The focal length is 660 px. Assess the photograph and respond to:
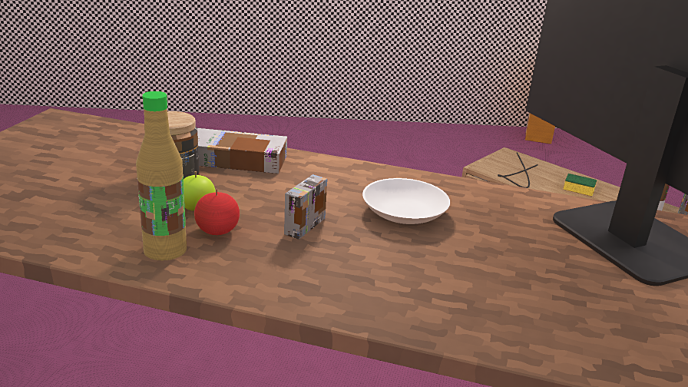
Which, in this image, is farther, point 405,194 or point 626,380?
point 405,194

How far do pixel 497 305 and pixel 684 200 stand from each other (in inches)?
55.60

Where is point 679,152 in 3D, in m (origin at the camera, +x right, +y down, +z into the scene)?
(0.483, -0.059, 0.949)

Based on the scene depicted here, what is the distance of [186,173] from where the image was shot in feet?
3.644

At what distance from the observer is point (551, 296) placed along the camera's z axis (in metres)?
0.903

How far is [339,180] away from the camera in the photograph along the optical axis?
118.5cm

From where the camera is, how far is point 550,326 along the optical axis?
2.759 feet

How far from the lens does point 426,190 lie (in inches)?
44.29

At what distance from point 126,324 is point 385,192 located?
1.335m

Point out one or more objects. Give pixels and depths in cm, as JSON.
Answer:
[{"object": "bowl", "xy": [405, 200], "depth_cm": 112.2}, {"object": "box", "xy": [305, 206], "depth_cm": 98.2}, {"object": "bottle", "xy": [160, 184], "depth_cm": 86.8}]

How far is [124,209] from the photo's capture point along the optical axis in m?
1.044

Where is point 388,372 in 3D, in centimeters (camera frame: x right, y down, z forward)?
(13.4, 54.2, 200.5)

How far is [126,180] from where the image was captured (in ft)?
3.724

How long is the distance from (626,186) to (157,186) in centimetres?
69.4

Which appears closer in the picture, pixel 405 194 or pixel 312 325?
pixel 312 325

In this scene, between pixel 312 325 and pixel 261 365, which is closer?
pixel 312 325

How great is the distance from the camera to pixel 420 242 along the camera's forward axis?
101.0 centimetres

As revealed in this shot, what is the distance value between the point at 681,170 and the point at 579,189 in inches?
49.29
